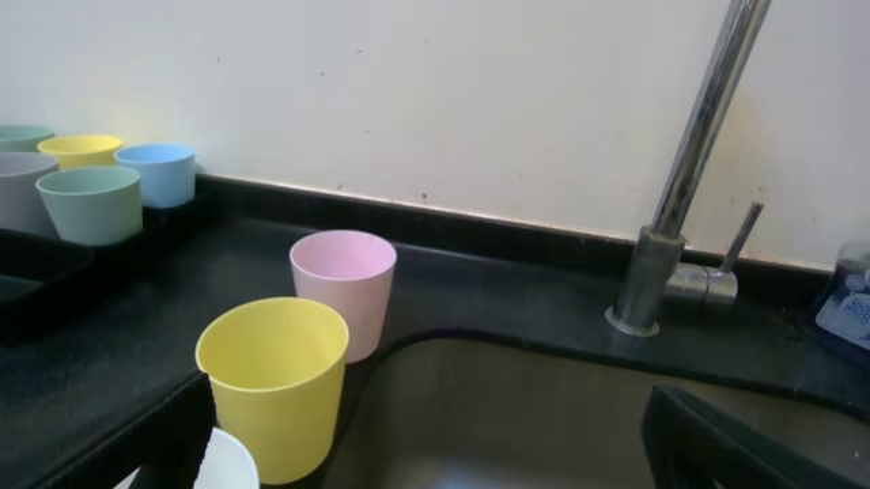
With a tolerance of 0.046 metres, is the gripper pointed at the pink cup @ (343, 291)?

No.

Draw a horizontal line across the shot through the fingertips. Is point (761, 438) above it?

No.

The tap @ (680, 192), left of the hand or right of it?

Right.

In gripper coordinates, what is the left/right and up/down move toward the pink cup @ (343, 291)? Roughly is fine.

0.06 metres left, 0.09 metres down.

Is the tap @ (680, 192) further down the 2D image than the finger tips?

No.

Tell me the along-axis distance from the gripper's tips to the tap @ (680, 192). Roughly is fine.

0.27 metres.

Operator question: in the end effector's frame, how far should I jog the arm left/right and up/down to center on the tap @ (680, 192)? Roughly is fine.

0.20 metres right, 0.06 metres down.

